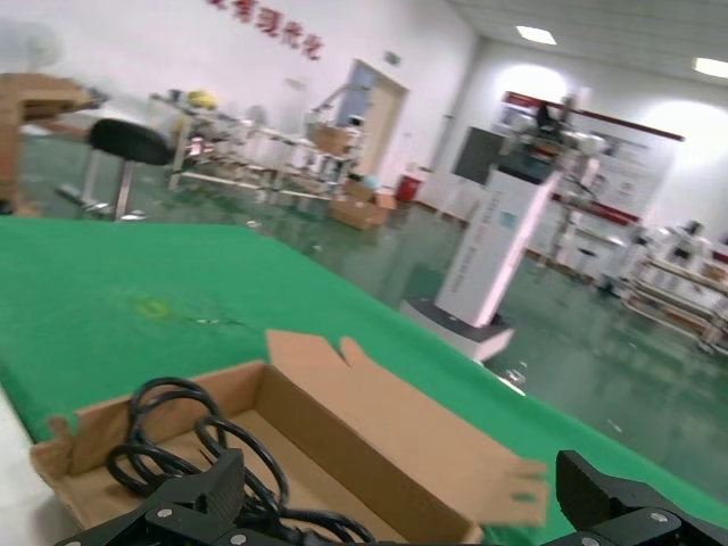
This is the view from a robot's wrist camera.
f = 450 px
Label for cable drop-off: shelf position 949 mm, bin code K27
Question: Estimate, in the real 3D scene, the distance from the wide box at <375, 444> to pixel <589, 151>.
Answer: 8.0 feet

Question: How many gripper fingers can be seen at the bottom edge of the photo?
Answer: Two gripper fingers

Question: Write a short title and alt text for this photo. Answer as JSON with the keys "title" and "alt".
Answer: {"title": "Open box in a robotics workshop", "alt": "An open cardboard box holding a coiled black cable sits on a green-covered table, with a tall white machine and cluttered benches in the room behind."}

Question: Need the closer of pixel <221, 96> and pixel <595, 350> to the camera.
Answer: Pixel <595, 350>

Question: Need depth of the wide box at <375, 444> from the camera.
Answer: 1.3 feet

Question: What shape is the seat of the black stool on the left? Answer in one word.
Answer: Round

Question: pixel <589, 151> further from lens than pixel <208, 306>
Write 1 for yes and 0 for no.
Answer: 1

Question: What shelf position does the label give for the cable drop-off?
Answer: 949 mm

